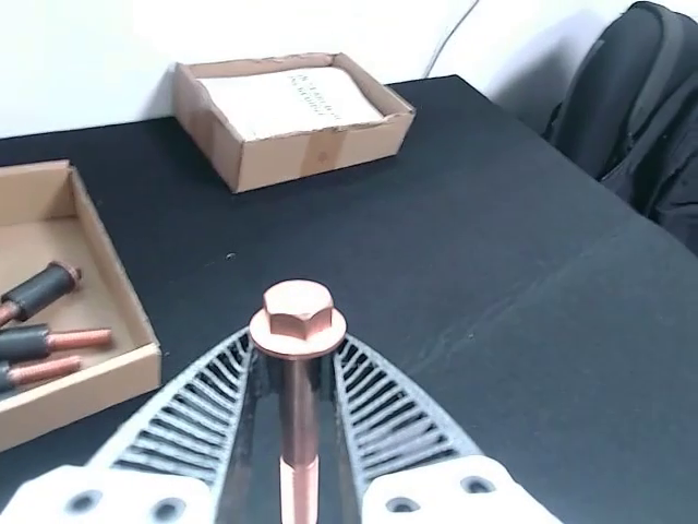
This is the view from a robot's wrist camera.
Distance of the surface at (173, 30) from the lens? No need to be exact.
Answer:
37 centimetres.
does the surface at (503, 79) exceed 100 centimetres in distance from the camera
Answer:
No.
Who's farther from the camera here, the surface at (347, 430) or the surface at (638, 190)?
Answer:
The surface at (638, 190).
